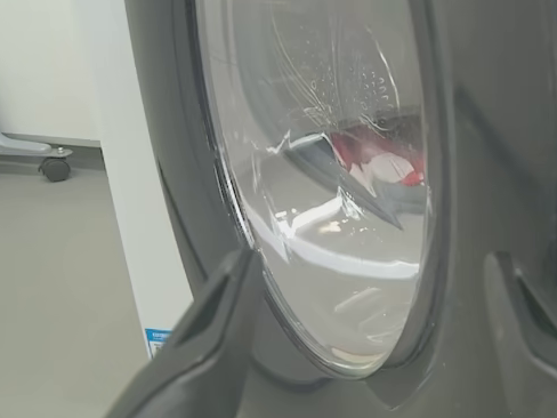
Would point (x=23, y=267) be farther from the viewpoint than point (x=110, y=89)?
A) Yes
B) No
Answer: A) Yes
Work out how much farther point (x=85, y=170) lies from the camera than point (x=9, y=5) does.
A) 0.340 m
B) 0.182 m
Answer: B) 0.182 m
How far from the camera would you say point (x=508, y=211) is?
A) 0.056 m
B) 0.205 m
C) 0.107 m
Answer: C) 0.107 m
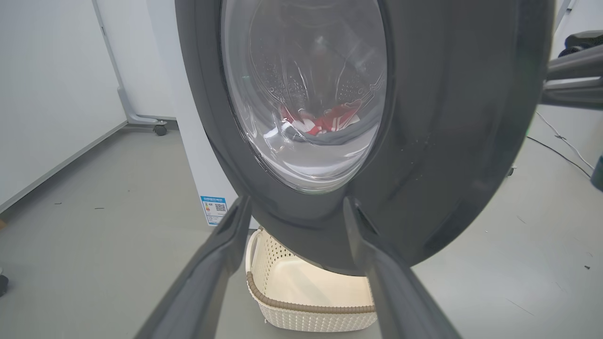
Would point (x=116, y=180) be farther from the viewpoint than point (x=264, y=321)?
A) No
B) Yes
Answer: B) Yes
Work out how much farther point (x=179, y=160) lies from the camera than point (x=60, y=321) does.
A) 0.275 m
B) 0.142 m
C) 0.534 m
Answer: C) 0.534 m
How far from the camera would you say point (x=43, y=184) is?
A) 0.817 m
B) 0.422 m
C) 1.581 m
Answer: A) 0.817 m
